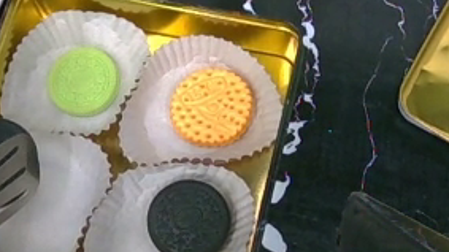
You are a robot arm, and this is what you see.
### Is the orange cookie at (x=211, y=103) thinner than 3.1 inches in width?
A. No
B. Yes
B

### To reach the orange cookie at (x=211, y=103) in this image, which way should the black cookie at (x=191, y=214) go vertically?
A. down
B. up
B

